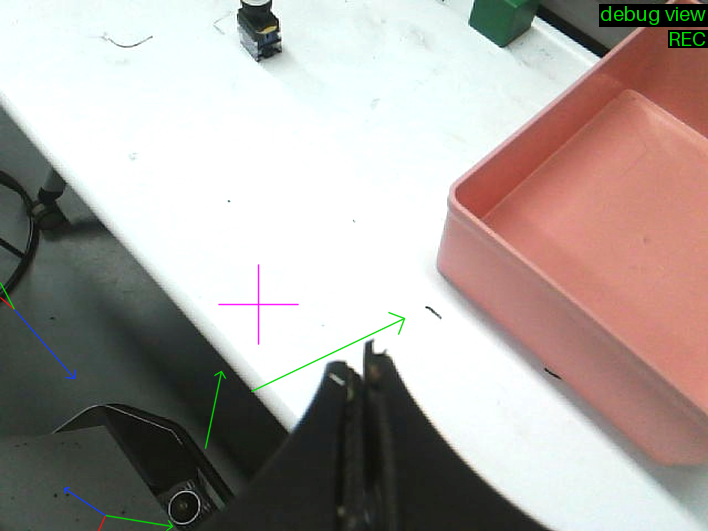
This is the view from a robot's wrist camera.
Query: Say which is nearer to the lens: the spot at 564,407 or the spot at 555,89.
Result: the spot at 564,407
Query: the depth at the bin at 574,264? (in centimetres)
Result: 44.9 cm
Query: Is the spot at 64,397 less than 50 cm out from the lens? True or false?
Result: false
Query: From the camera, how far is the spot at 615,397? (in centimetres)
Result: 36.1 cm
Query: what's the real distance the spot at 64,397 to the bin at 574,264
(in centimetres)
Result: 107.5 cm
